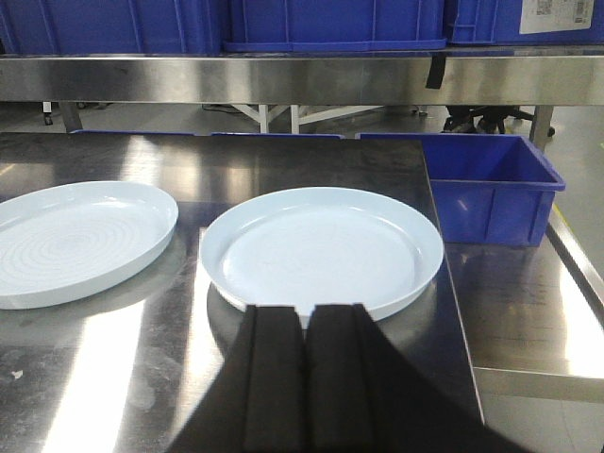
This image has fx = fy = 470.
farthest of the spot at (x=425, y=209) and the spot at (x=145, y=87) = The spot at (x=145, y=87)
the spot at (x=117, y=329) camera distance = 12.1 inches
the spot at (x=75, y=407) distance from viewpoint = 10.1 inches
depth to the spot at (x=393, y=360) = 3.5 inches
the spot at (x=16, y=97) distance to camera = 26.4 inches
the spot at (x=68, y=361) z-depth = 11.3 inches
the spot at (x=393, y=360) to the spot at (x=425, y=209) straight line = 14.2 inches
